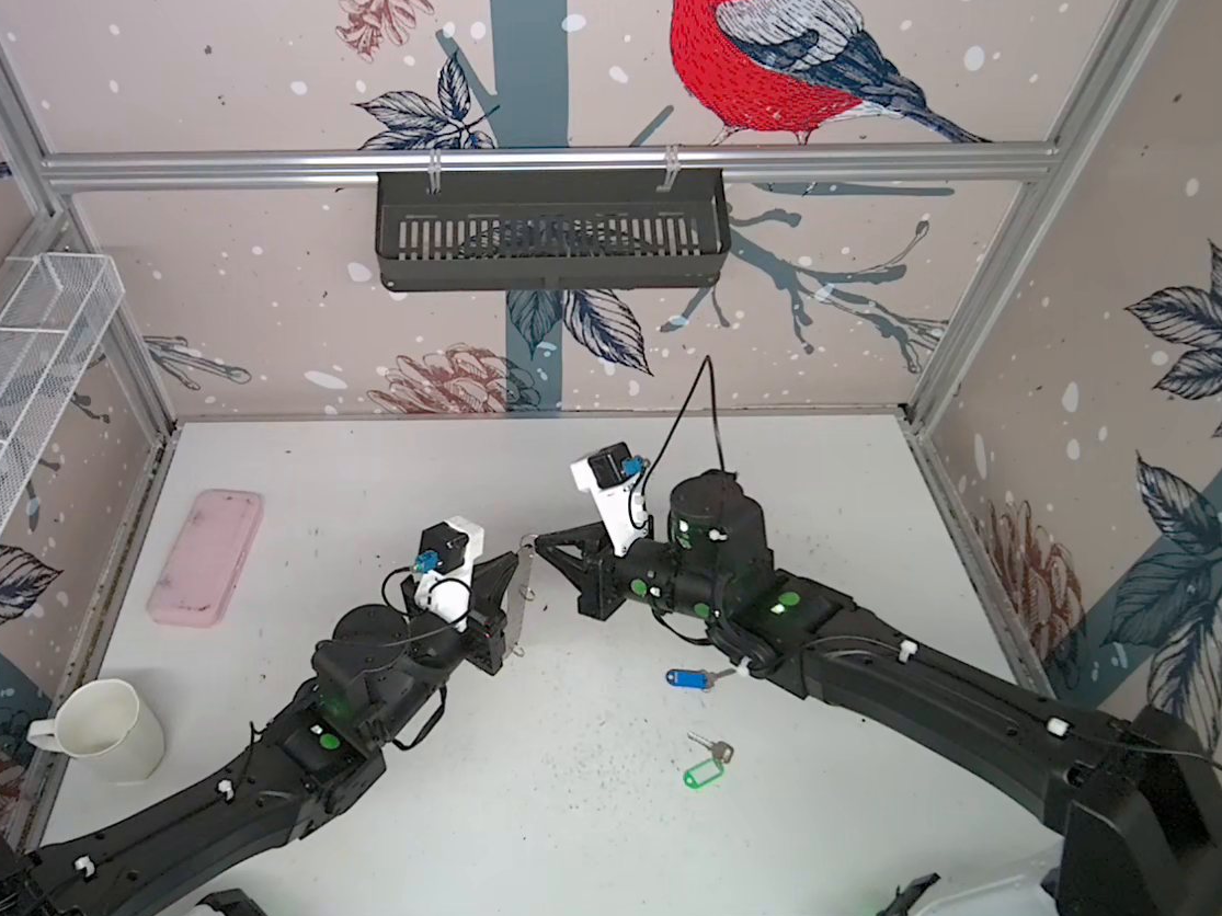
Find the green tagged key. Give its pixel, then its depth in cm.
(704, 773), 88.3 cm
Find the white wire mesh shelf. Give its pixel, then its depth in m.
(19, 365), 0.879 m
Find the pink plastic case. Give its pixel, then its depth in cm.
(196, 585), 103.0 cm
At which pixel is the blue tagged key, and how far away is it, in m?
(699, 680), 0.952 m
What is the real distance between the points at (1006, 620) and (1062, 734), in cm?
69.1
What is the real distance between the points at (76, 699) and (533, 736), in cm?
49.2
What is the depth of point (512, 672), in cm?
96.9
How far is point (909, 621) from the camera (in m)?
1.012
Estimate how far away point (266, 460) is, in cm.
123.3
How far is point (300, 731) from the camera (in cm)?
61.3
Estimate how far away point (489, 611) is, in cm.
67.5
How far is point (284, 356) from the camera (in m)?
1.222
